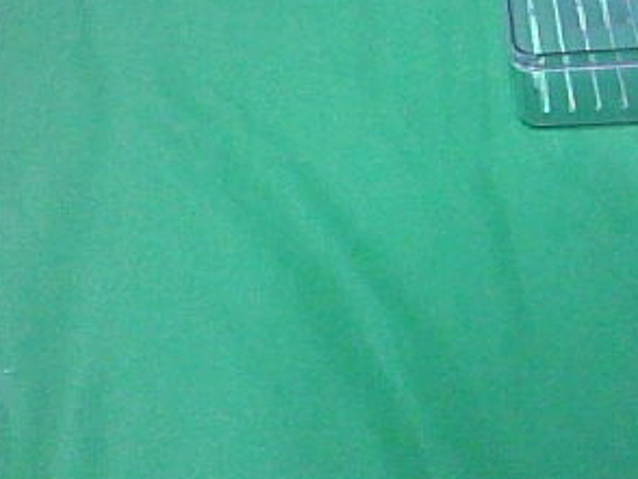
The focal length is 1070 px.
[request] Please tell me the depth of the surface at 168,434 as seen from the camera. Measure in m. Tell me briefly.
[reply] Somewhere near 0.393 meters.
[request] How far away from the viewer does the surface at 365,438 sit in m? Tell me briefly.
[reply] 0.383 meters or so.
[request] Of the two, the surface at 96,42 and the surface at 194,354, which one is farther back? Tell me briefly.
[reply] Farther: the surface at 96,42
